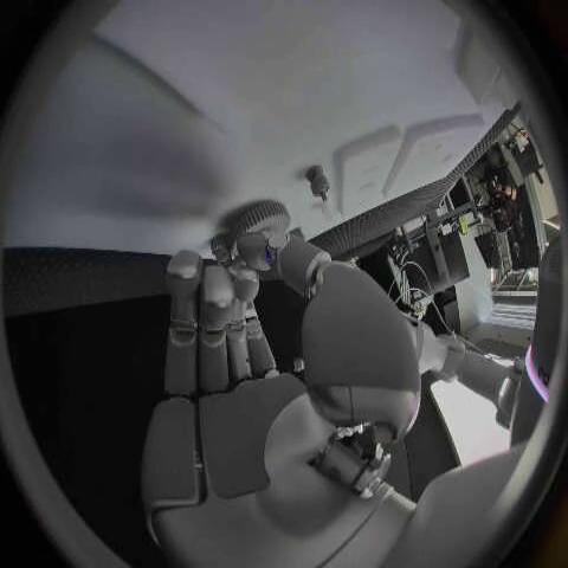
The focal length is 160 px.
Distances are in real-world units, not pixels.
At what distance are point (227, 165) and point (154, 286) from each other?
7.68 inches

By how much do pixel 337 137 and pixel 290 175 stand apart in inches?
1.52

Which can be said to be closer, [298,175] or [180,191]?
[180,191]

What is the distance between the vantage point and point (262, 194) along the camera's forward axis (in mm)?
112

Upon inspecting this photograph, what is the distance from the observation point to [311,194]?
0.14 meters

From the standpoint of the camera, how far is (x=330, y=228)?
0.890 ft

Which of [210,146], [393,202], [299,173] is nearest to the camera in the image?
[210,146]

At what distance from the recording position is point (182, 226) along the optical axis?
106 mm

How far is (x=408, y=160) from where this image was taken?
4.15 inches

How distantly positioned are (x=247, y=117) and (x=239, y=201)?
59mm

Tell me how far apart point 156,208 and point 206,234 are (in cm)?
5.6

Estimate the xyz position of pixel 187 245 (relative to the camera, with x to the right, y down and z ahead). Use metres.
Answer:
(-0.086, -0.029, 0.133)

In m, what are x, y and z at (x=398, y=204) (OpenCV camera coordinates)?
(0.237, -0.128, 0.253)

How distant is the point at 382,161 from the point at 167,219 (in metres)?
0.17

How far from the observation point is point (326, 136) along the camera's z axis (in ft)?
0.25

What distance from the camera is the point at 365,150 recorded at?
86 mm

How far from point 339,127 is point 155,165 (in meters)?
0.10

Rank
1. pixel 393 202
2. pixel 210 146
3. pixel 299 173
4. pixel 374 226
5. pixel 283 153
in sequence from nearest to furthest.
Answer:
pixel 210 146 → pixel 283 153 → pixel 299 173 → pixel 393 202 → pixel 374 226

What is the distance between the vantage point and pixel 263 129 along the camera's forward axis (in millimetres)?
63

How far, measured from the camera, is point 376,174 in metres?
0.12

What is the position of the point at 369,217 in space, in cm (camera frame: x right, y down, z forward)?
(18.1, -10.8, 28.1)

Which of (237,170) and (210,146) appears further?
(237,170)

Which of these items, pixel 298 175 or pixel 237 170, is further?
pixel 298 175
